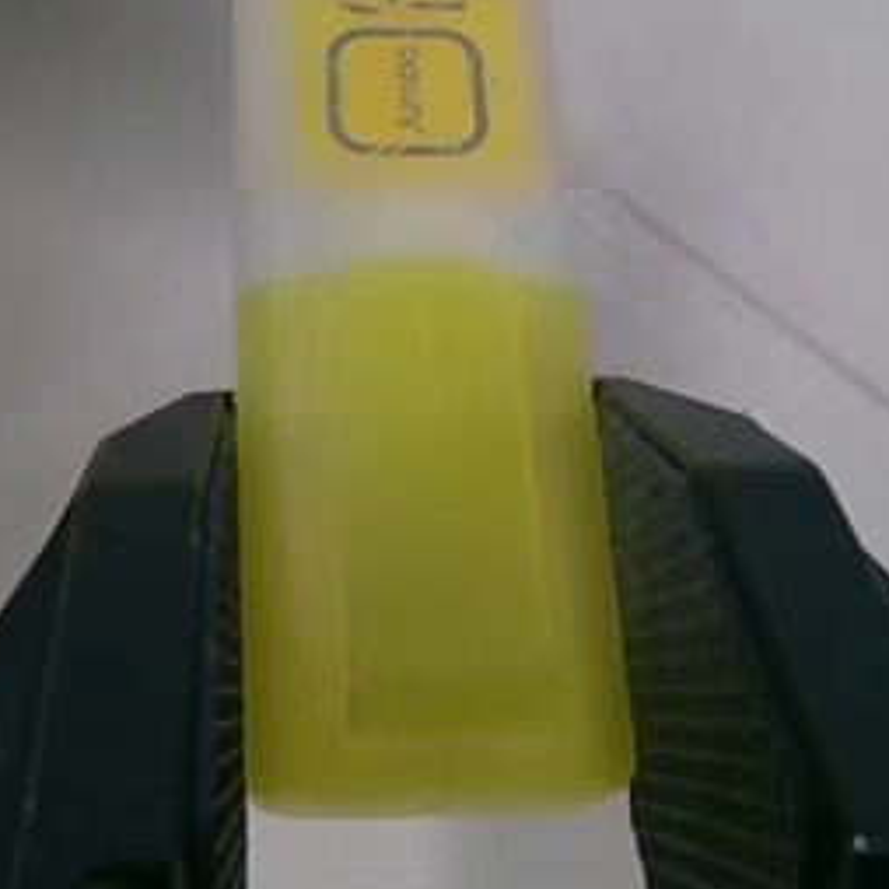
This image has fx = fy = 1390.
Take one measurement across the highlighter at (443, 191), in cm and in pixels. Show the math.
Real size ≈ 2.3 cm
Edge pixels: (244, 204), (558, 185)
Size in pixels = √((558 − 244)² + (204 − 185)²) = 315 px
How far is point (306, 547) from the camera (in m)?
0.087
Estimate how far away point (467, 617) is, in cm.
8.5
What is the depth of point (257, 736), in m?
0.084
